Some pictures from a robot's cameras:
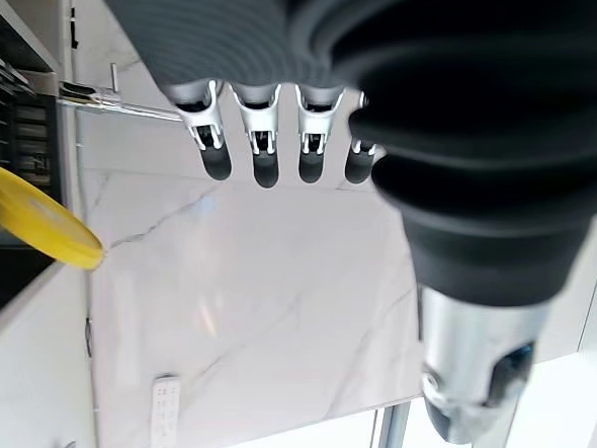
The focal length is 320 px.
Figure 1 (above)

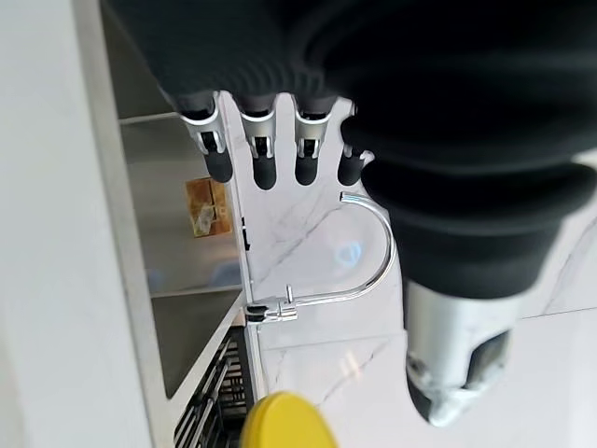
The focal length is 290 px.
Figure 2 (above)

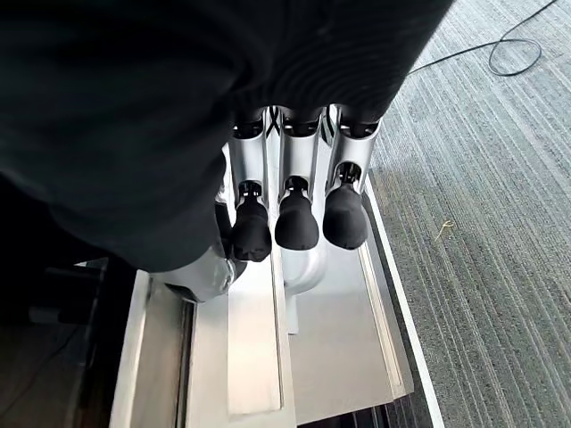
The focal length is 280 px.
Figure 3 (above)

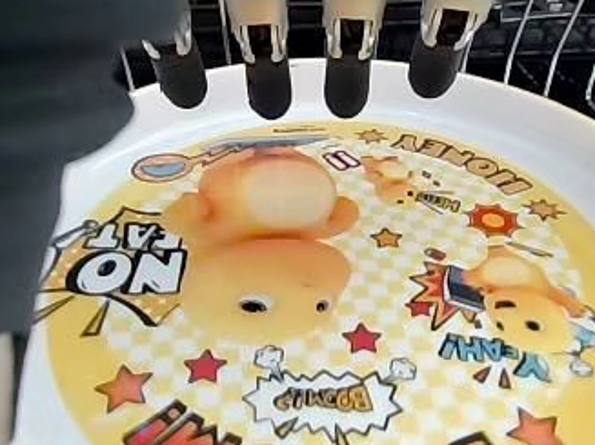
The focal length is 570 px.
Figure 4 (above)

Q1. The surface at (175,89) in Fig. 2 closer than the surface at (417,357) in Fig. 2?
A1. Yes.

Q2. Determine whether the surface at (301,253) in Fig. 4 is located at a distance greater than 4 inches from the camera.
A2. Yes.

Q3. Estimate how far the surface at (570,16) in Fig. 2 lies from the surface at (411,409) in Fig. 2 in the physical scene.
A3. Roughly 33.5 inches.

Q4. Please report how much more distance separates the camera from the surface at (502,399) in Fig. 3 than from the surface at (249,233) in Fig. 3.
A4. Roughly 13.7 inches.

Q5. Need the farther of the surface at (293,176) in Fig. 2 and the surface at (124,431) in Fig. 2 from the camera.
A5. The surface at (293,176) in Fig. 2.

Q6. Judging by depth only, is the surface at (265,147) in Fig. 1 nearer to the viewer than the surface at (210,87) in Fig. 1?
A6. No.

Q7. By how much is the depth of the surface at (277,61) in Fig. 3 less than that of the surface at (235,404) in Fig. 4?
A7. 1.9 inches.

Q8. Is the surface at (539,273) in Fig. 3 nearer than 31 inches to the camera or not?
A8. Yes.

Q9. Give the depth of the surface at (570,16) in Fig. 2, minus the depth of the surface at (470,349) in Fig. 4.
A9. -3.7 inches.

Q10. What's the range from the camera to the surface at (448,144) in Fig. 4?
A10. Roughly 7.5 inches.

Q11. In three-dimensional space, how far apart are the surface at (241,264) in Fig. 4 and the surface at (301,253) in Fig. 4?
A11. Roughly 0.7 inches.

